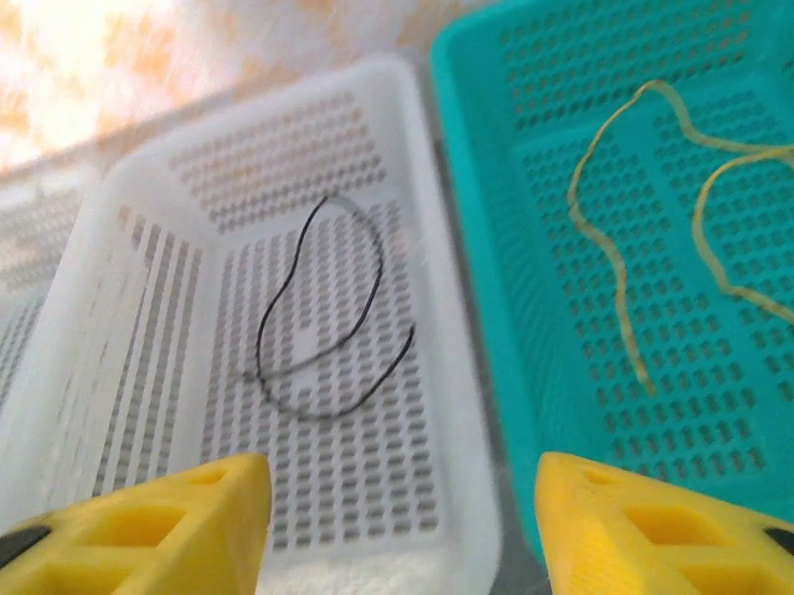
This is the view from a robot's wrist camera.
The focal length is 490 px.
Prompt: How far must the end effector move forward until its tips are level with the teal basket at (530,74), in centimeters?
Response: Roughly 32.2 cm.

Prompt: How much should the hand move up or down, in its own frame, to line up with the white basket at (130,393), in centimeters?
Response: The gripper should go 13.5 cm down.

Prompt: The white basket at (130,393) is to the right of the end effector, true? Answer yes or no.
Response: no

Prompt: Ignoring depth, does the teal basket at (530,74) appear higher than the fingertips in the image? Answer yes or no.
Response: Yes.

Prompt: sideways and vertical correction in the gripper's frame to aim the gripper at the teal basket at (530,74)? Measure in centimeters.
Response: Move 9.4 cm to the right and 6.2 cm up.

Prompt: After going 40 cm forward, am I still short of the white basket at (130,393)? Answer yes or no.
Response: no

